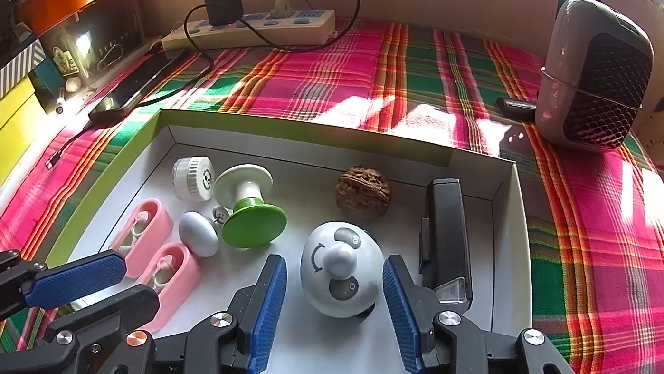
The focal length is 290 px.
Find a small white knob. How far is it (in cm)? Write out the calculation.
Position in the image: (340, 260)
Edge pixels: (329, 248), (353, 272)
Span in pixels = √((353 − 329)² + (272 − 248)²) = 34 px
Actual span ≈ 1.5 cm
Depth = focal length × actual span / span in pixels = 290 × 1.5 / 34 = 12.8 cm
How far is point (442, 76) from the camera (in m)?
0.27
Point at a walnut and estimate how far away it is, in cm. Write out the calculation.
Position in the image: (361, 191)
Edge pixels: (336, 185), (389, 201)
Span in pixels = √((389 − 336)² + (201 − 185)²) = 55 px
Actual span ≈ 2.9 cm
Depth = focal length × actual span / span in pixels = 290 × 2.9 / 55 = 15.3 cm
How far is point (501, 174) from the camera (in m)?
0.15
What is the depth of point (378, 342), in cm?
11.9
